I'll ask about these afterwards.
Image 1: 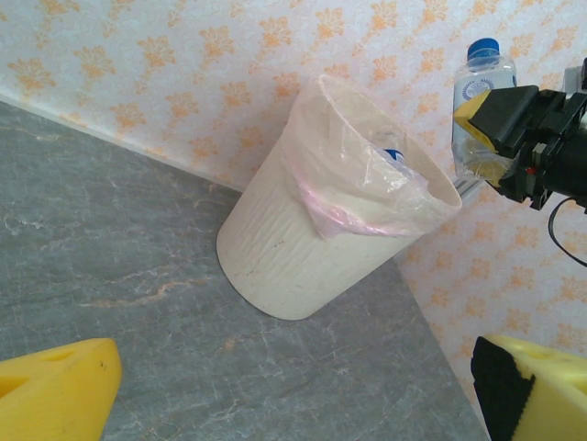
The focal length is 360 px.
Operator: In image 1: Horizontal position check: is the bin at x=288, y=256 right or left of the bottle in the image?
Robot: Left.
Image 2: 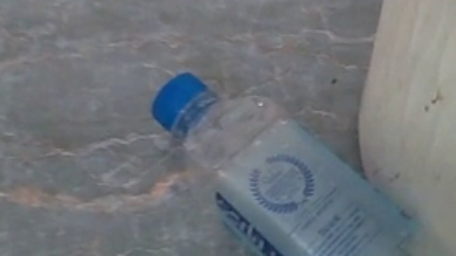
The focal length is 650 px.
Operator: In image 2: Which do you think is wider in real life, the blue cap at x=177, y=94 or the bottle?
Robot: The bottle.
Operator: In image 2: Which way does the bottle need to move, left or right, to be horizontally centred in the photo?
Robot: Left.
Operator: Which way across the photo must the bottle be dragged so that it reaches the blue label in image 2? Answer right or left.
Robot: Left.
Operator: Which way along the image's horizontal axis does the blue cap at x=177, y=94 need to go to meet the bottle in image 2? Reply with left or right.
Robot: Right.
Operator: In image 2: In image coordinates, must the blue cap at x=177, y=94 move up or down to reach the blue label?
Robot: Down.
